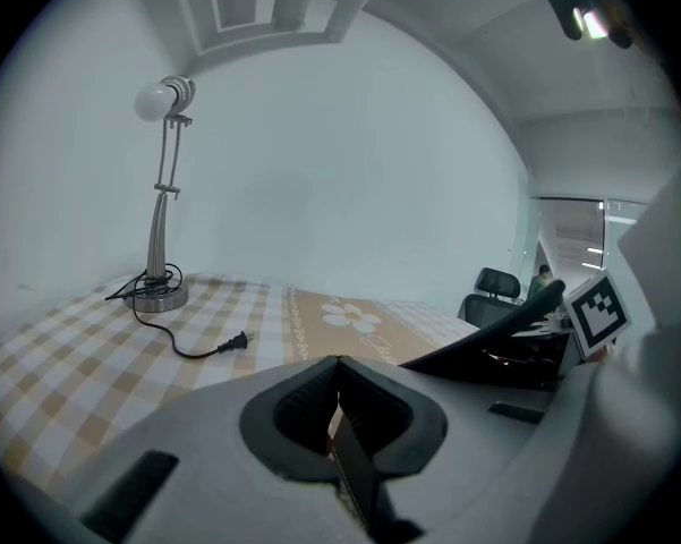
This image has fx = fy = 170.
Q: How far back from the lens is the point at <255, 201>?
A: Roughly 47.3 cm from the viewpoint.
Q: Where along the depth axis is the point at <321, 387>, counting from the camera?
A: Maybe 8.0 cm.
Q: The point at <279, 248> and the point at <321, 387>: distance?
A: My estimate is 50.6 cm.
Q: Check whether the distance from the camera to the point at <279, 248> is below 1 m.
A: Yes
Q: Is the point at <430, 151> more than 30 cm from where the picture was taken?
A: Yes
